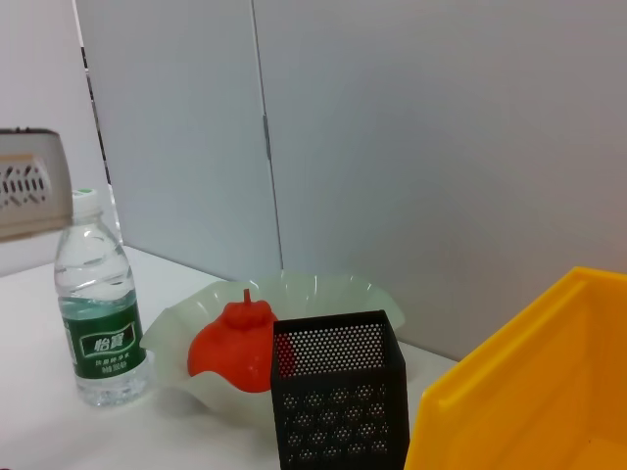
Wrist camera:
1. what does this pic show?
A white table against grey-white panels, holding a water bottle, a pale green dish with a red item in it, a black mesh holder and a yellow bin.
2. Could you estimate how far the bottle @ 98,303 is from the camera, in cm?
approx. 46.9 centimetres
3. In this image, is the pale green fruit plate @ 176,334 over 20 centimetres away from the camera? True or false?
true
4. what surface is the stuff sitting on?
It's on a white tabletop.
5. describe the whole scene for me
A clear water bottle with a green label stands on the left of a white table, next to a pale green wavy-edged dish with a red object in it. A black mesh holder sits in front of the dish, and part of a yellow bin fills the lower right. Behind them are plain grey-white panels, and a pale slotted object pokes in at the left edge.
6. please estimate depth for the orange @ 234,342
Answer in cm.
approx. 47.3 centimetres
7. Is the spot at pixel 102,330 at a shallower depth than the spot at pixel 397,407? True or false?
false
